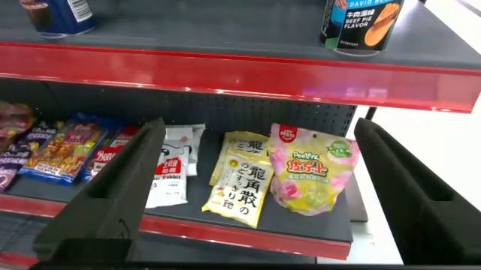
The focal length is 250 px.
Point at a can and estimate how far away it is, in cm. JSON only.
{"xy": [61, 17], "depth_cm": 25.7}
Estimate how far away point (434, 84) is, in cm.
22.6
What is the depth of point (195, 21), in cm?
30.9
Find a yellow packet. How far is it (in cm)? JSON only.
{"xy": [239, 190], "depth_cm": 59.8}
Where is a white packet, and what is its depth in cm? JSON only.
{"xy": [167, 194], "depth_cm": 59.8}
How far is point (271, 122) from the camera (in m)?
0.712
